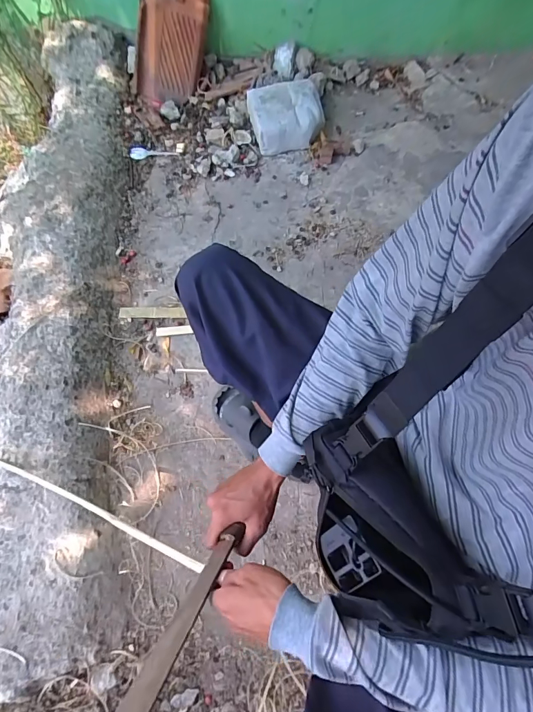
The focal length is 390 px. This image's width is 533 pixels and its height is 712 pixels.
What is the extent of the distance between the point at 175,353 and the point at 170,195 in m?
0.550

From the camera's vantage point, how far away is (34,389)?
35.11 inches

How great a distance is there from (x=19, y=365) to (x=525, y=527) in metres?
1.007

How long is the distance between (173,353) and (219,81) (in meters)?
1.075

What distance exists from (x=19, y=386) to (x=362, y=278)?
825 millimetres

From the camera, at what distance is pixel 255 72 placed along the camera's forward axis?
140.2cm

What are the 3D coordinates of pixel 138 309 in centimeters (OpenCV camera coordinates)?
(-35.2, -12.8, 106.7)

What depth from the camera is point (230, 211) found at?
123.5 centimetres

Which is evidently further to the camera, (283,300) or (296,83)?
(296,83)

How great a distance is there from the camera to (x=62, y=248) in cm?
105.6

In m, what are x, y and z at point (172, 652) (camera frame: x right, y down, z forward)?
(-0.099, 0.311, 0.408)

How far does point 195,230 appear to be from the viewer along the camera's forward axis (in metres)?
1.183

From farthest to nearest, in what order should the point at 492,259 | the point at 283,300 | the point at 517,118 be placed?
the point at 283,300
the point at 492,259
the point at 517,118

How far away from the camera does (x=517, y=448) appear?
13.30 inches

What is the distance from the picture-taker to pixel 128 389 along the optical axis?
3.224 feet

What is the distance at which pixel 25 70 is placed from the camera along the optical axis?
1.498 metres

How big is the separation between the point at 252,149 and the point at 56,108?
697 mm

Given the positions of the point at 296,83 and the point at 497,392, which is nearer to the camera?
the point at 497,392

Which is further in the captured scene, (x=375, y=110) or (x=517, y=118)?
(x=375, y=110)

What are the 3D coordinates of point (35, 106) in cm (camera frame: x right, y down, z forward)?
(-99.3, -107.0, 167.0)

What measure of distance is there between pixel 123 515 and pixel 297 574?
15.68 inches

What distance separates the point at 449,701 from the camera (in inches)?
13.28

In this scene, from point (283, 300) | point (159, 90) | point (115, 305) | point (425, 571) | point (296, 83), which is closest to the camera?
point (425, 571)
